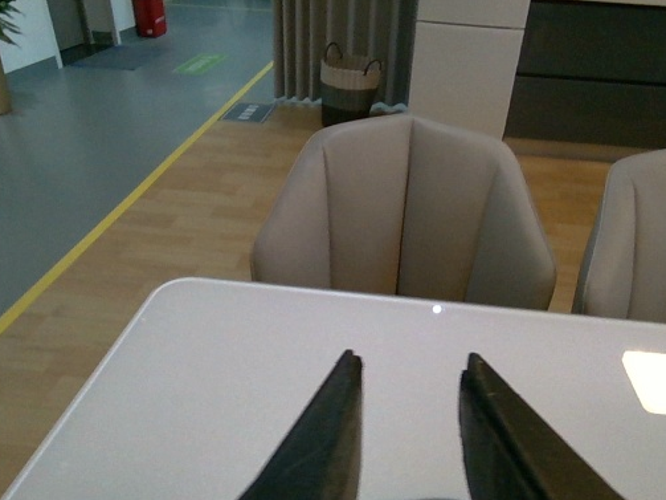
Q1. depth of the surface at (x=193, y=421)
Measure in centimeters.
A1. 57

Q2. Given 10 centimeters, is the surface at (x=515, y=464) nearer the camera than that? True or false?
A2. True

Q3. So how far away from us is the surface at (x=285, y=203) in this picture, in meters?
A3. 0.85

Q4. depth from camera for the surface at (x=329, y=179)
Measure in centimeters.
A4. 84

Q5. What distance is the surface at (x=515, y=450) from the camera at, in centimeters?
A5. 7

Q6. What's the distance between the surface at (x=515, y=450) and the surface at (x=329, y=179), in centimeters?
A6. 78

